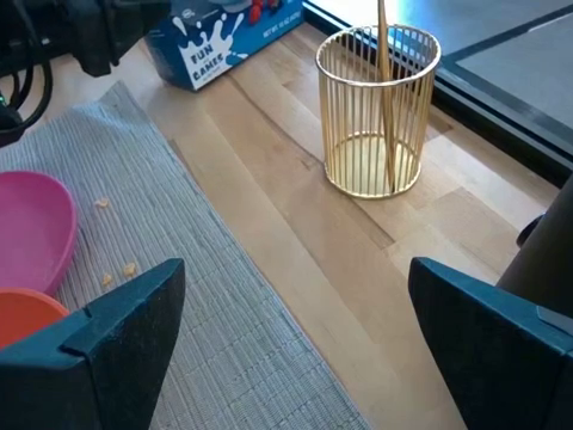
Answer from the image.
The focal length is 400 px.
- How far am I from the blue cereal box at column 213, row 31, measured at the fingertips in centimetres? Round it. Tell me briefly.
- roughly 39 cm
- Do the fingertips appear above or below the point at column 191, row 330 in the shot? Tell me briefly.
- The fingertips appear above the point at column 191, row 330 in the shot.
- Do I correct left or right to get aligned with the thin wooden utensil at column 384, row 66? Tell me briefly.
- Right, as far as I can tell.
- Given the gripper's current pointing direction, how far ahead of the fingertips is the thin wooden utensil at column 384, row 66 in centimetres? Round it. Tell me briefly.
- Roughly 20 cm ahead of the tips.
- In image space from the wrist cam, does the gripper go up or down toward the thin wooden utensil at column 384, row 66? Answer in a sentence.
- I'd say up.
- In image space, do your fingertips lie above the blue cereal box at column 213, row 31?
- No.
